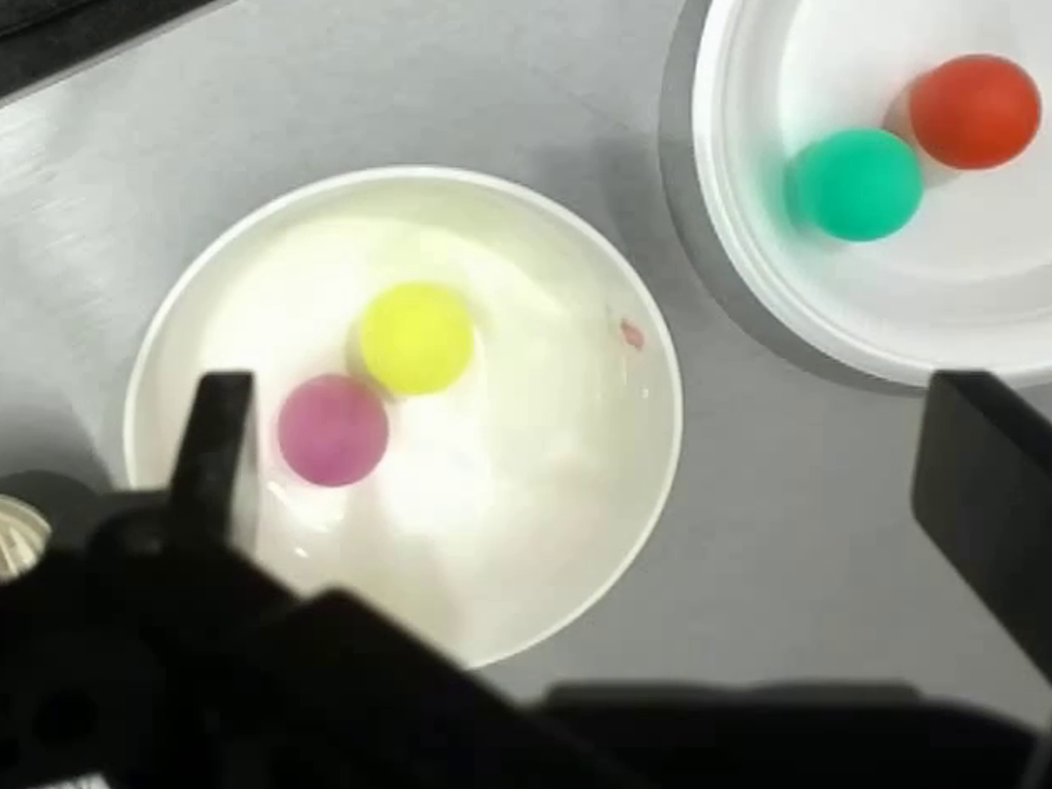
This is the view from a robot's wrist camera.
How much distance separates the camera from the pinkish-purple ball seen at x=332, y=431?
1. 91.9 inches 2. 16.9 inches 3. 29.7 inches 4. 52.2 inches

2.

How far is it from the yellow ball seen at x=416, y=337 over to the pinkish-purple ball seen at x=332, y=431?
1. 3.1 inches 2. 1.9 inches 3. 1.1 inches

2.

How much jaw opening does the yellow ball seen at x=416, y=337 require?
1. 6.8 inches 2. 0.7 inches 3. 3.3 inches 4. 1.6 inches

4.

